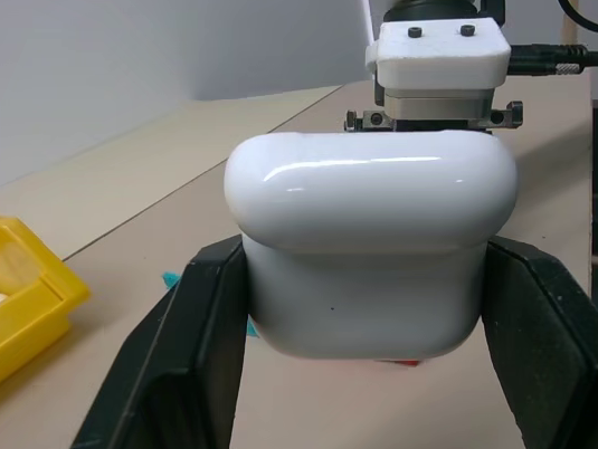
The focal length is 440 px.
Operator: How much greater is the camera distance to point (x=474, y=118) than to point (x=386, y=279)? In inches, please.
Robot: 3 inches
Operator: What's the range from the camera to the case at (x=369, y=191)? In inches, please.
Robot: 3 inches
Operator: How far away does point (x=345, y=302) sit from the point where this was shot? In inches, please.
Robot: 3 inches
Operator: How much more distant from the viewpoint is point (x=388, y=55) than point (x=413, y=212)? In inches, please.
Robot: 3 inches
